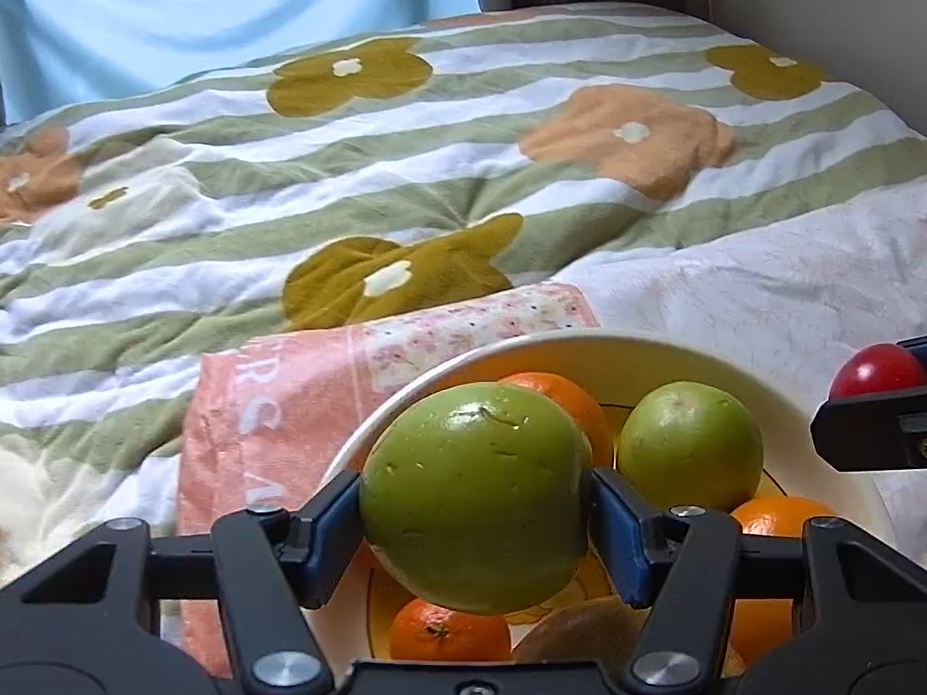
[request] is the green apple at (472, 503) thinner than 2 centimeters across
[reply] no
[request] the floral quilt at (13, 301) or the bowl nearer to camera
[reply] the bowl
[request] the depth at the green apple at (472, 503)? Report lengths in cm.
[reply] approximately 12.1 centimeters
